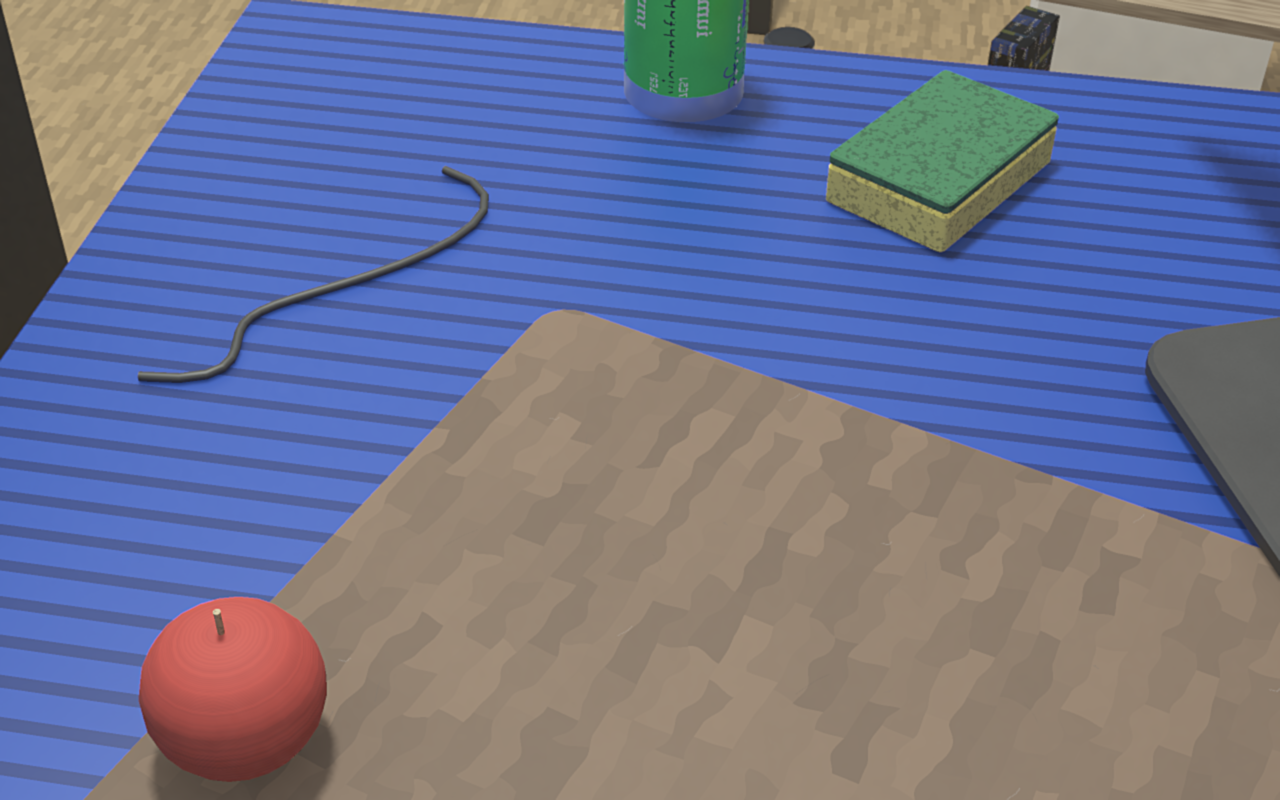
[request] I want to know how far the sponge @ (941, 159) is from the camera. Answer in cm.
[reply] 84.0 cm
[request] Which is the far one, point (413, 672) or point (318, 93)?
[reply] point (318, 93)
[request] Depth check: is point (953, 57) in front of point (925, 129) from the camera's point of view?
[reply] no
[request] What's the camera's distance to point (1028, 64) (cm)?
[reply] 168.5 cm
